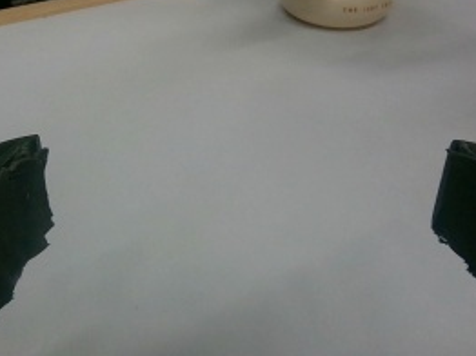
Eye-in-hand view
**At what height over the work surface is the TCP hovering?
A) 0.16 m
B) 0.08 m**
B

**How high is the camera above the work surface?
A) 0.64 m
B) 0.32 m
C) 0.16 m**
C

